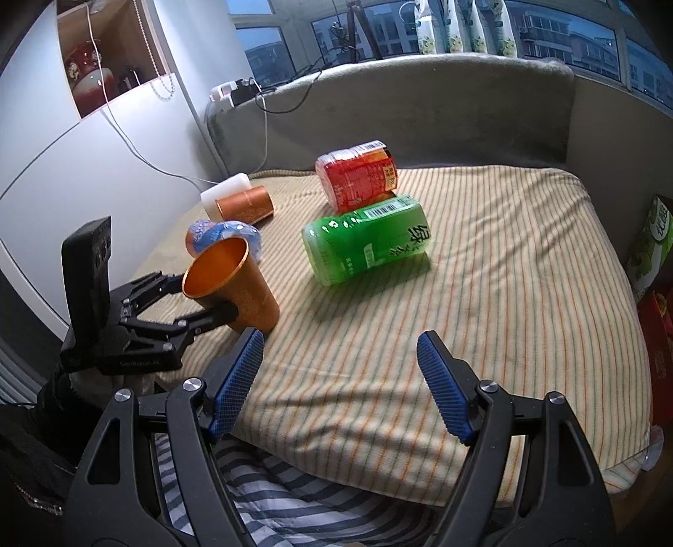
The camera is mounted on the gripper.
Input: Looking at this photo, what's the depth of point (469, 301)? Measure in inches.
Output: 8.1
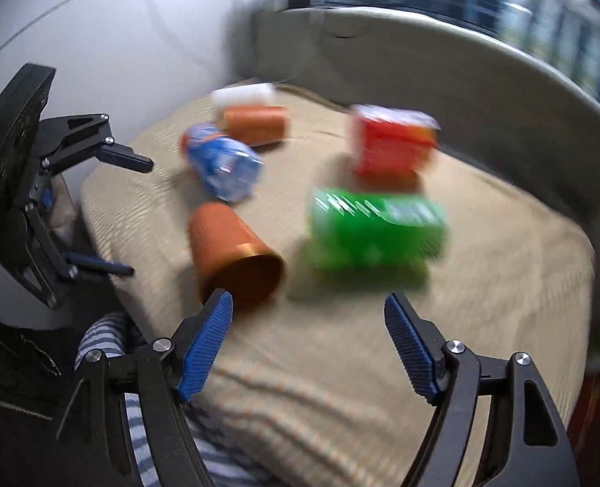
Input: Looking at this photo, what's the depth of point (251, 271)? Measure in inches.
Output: 8.6
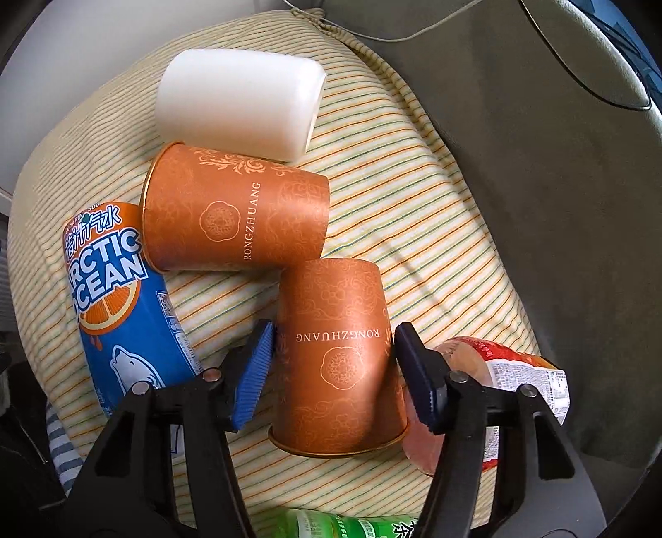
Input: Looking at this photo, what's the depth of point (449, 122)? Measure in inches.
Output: 7.9
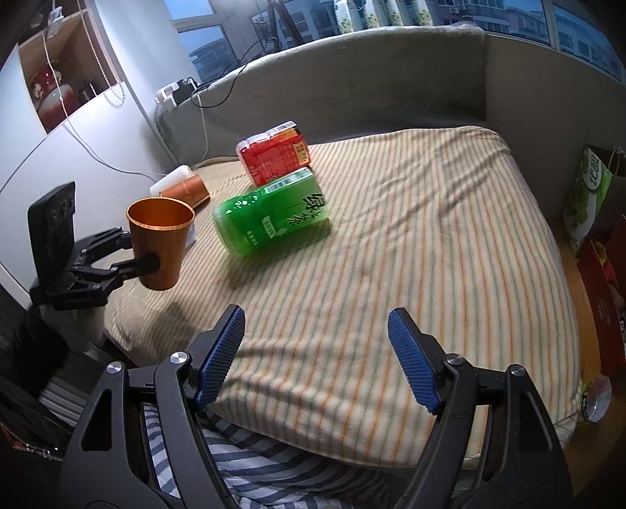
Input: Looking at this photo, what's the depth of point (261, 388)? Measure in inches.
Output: 6.4
